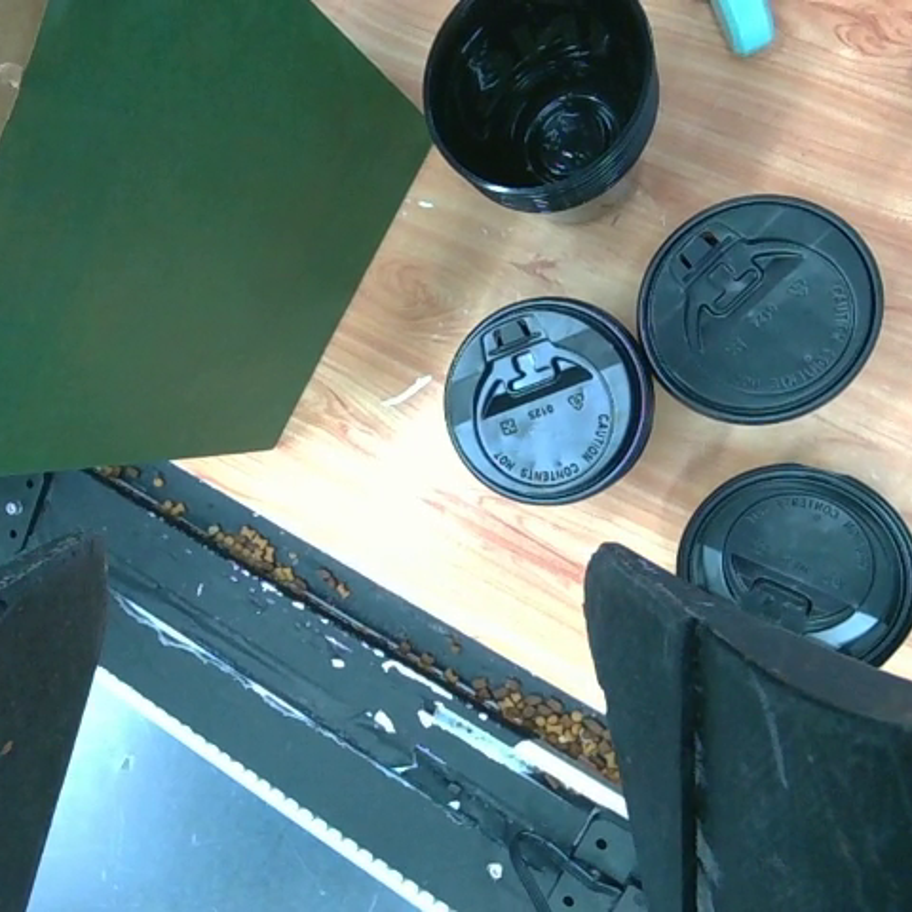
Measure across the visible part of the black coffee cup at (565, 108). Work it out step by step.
Actual size ≈ 8.9 cm
Edge pixels: (426, 108), (656, 108)
Apparent size = 656 - 426 = 230 px
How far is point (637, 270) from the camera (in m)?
0.425
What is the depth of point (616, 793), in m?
0.446
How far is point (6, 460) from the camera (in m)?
0.300
